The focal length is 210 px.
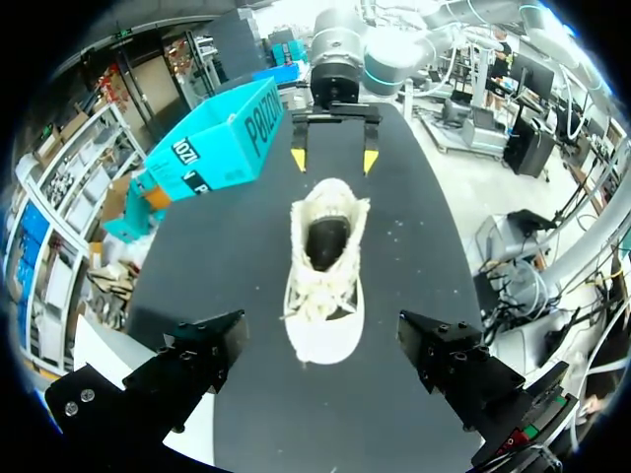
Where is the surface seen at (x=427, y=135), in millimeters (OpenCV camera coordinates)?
(1051, -1062, 1683)

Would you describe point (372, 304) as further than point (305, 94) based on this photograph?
No

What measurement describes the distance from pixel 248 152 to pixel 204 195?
0.551 ft

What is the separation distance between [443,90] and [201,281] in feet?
11.296

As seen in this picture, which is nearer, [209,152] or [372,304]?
[372,304]

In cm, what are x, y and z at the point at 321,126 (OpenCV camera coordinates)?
(0.1, -33.6, 54.0)

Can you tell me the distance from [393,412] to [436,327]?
0.205 meters

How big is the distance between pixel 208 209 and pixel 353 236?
36.5cm

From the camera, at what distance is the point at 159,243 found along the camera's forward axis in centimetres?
40.0

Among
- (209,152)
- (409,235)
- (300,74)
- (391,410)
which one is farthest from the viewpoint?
(300,74)

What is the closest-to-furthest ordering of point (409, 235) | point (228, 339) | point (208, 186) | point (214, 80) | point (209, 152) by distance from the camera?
point (228, 339) < point (409, 235) < point (209, 152) < point (208, 186) < point (214, 80)

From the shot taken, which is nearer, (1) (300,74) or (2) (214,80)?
(1) (300,74)

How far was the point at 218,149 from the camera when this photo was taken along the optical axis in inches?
14.14

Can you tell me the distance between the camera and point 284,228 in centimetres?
35.4

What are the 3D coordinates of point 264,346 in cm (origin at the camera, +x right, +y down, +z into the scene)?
(-7.7, 14.2, 25.2)

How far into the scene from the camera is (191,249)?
1.206 feet

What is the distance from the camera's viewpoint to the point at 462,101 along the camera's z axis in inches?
58.29

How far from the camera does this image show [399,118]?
0.526 metres

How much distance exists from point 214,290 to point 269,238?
5.14 inches

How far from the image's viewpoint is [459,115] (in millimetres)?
1555

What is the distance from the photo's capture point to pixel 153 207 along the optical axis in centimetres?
133.6

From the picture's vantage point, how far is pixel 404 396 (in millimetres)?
189

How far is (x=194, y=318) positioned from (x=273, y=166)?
368 mm
